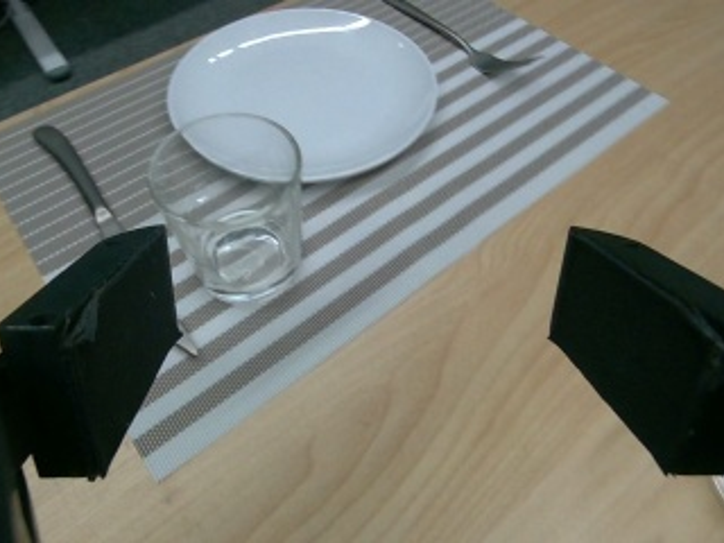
I need to know which of the plate at (308,78) and the spot at pixel (650,489) is farther from the camera. plate at (308,78)
Estimate the distance from the camera to the spot at pixel (607,173). [m] 0.353
does the camera sit more than 0.05 metres from the spot at pixel (634,412)
Answer yes or no. yes
quick q: the spot at pixel (532,30) farther from cam than the spot at pixel (478,383)? Answer yes or no. yes
Find the depth of the spot at pixel (234,460). [m] 0.239
